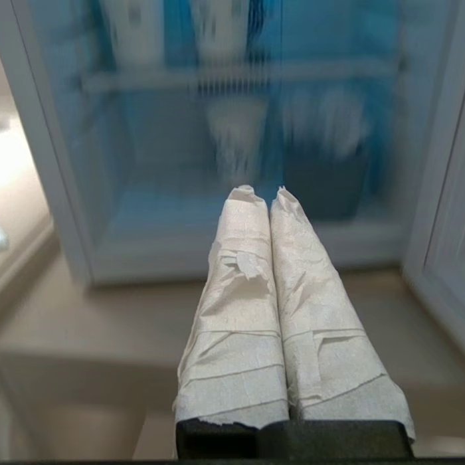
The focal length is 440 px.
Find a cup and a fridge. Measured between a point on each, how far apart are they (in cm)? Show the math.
Cup: pixel (129, 32), depth: about 42.1 cm
Fridge: pixel (448, 68), depth: about 32.0 cm
Offset in the image plane: about 27.1 cm
Depth offset = 42.1 - 32.0 = 10.1 cm
Straight-line distance = sqrt(offset in the image plane^2 + depth offset^2) = sqrt(27.1^2 + 10.1^2) = 28.9 cm
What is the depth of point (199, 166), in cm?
57.2
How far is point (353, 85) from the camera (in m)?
0.403
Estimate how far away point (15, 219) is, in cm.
59.8
